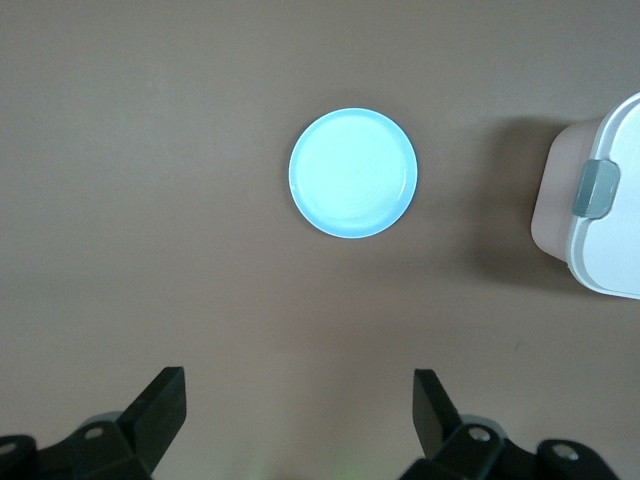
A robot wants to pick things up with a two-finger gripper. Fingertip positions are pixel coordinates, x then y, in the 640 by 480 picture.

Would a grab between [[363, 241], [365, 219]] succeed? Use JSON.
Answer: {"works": true}

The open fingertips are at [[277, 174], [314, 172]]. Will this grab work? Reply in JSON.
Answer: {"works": true}

